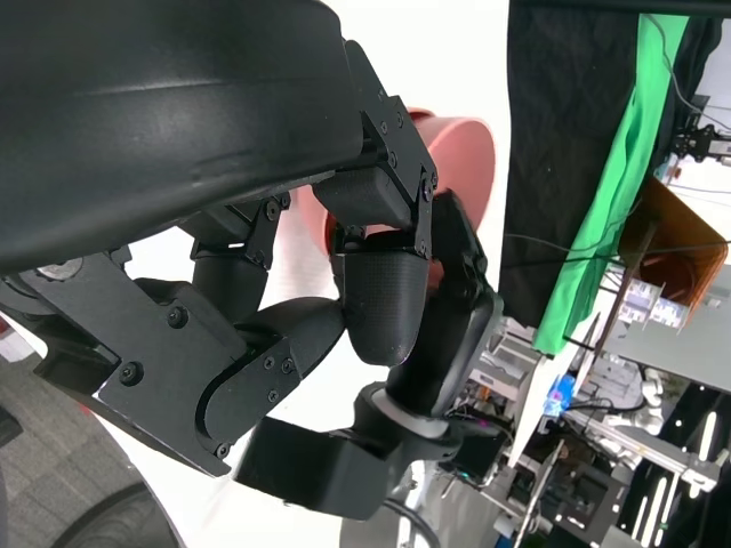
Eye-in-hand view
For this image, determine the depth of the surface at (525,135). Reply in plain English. The camera sees the surface at (525,135) at a depth of 0.796 meters.
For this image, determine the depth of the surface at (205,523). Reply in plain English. The camera sees the surface at (205,523) at a depth of 0.365 meters.
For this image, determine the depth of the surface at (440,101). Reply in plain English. The camera sees the surface at (440,101) at a depth of 0.443 meters.
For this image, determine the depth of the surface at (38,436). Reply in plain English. The camera sees the surface at (38,436) at a depth of 0.743 meters.
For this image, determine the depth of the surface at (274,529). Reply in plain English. The camera sees the surface at (274,529) at a depth of 0.465 meters.
